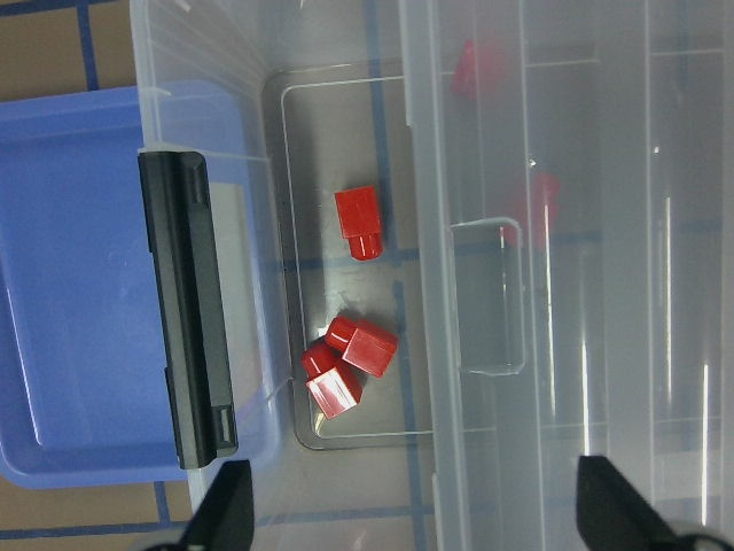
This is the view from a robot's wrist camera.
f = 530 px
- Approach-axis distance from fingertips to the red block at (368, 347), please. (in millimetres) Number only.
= 263
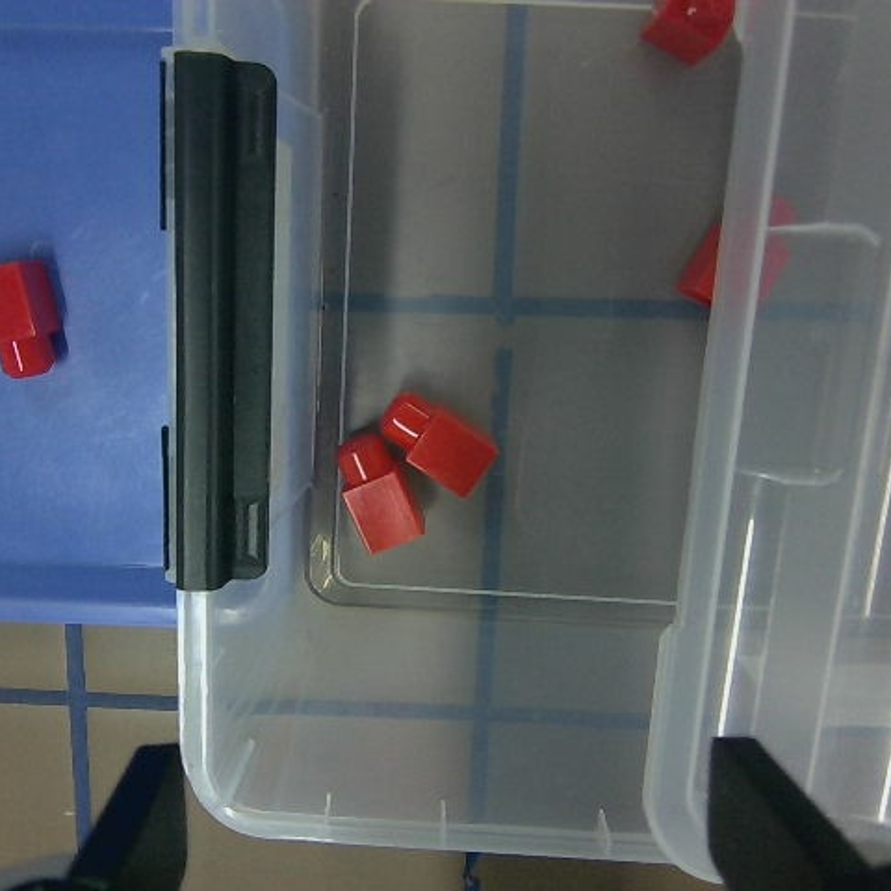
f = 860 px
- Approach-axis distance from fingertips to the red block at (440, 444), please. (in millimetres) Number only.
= 270
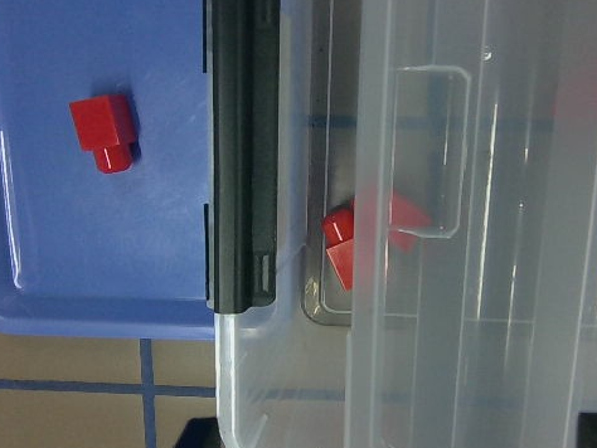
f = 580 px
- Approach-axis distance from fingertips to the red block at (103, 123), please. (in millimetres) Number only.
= 281
